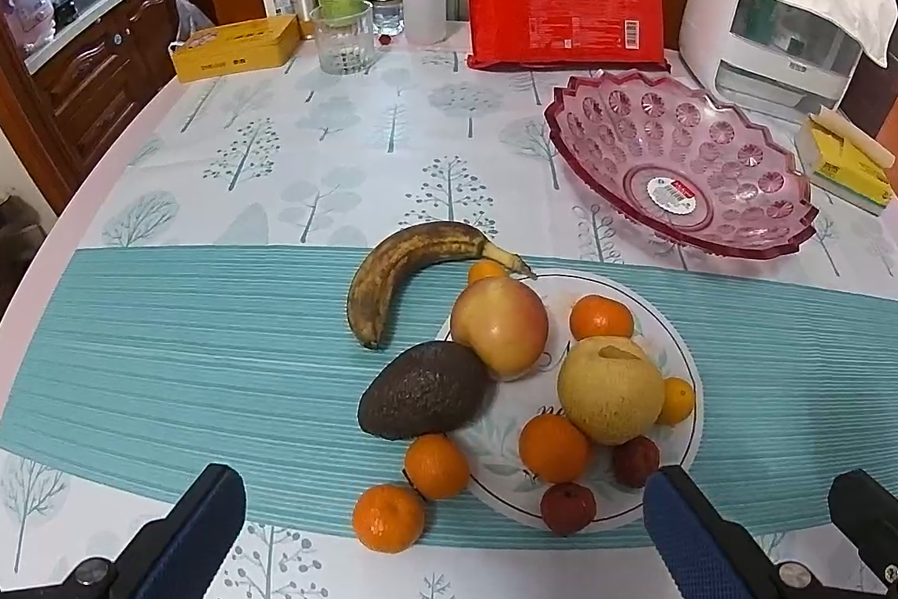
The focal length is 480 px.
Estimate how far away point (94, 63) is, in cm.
106.4
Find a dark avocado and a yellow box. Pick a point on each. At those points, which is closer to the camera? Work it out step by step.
Dark avocado: at (434, 388), depth ≈ 28.1 cm
Yellow box: at (264, 43), depth ≈ 55.8 cm
Comparison: 28.1 < 55.8
Closer to the camera: dark avocado
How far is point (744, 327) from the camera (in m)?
0.352
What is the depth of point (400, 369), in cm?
28.7
